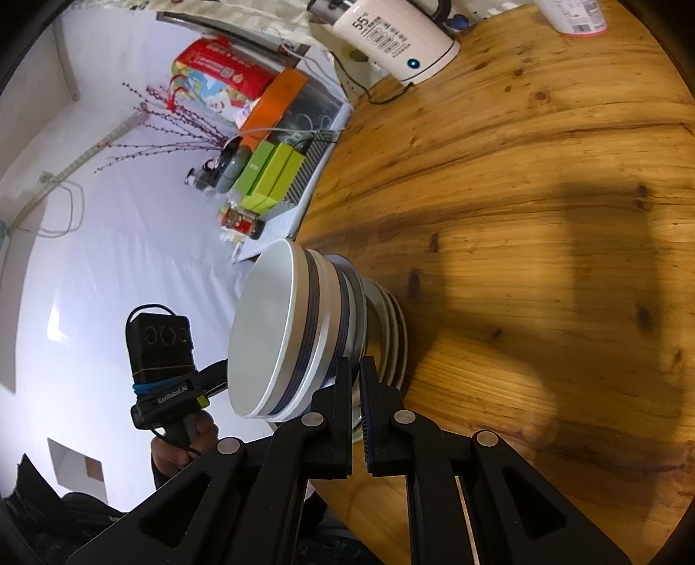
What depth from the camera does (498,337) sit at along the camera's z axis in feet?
0.463

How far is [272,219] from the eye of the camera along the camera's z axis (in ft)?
2.492

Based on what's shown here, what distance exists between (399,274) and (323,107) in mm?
689

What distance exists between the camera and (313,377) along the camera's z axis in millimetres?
120

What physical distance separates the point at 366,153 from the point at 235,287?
3.289 feet

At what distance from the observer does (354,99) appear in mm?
540

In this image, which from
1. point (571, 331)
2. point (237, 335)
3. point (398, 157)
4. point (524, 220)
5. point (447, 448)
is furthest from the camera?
point (398, 157)

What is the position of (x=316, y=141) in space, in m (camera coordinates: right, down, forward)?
(-0.076, -0.381, 0.581)

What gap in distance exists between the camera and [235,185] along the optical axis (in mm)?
594

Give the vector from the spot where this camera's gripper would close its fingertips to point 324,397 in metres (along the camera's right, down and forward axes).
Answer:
(-0.009, 0.001, -0.036)

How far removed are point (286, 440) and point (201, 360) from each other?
1.287m

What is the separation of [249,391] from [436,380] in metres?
0.123

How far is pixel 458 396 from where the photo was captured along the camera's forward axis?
149mm

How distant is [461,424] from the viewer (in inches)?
5.47

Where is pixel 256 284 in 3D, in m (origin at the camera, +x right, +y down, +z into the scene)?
(-0.065, -0.008, 0.186)

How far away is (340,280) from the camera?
0.142 m

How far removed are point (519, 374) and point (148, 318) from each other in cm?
31.6

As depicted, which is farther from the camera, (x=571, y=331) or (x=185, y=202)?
(x=185, y=202)

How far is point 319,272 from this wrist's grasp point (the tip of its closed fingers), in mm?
50

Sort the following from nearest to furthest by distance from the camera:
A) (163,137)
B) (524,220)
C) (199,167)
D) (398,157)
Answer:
(524,220) → (398,157) → (163,137) → (199,167)

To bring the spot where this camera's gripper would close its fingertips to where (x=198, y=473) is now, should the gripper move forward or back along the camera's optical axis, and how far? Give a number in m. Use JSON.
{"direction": "back", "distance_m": 0.078}

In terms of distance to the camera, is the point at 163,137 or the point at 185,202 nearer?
the point at 163,137

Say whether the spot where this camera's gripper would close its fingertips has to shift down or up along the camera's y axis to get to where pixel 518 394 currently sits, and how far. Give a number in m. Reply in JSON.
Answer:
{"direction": "down", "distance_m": 0.019}

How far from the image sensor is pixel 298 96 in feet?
1.960

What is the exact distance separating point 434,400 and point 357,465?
0.092 m

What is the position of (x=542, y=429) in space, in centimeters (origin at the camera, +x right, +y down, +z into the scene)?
(10.2, 7.0, 9.8)

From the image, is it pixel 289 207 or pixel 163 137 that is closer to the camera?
pixel 289 207
